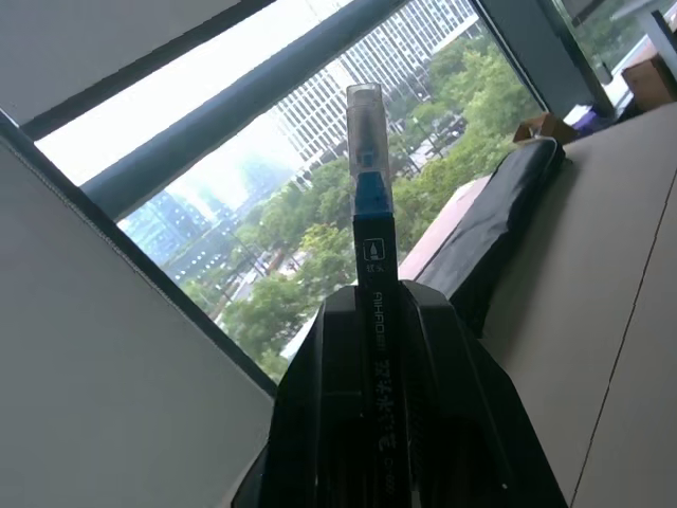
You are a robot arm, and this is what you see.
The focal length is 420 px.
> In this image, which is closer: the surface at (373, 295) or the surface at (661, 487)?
The surface at (373, 295).
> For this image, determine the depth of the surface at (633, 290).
About 11.7 inches.
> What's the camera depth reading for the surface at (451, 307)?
About 3.1 inches.
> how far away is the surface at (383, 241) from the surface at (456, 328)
About 0.9 inches.
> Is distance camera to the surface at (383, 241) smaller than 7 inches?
Yes.
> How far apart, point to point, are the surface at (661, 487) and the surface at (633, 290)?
About 5.8 inches.
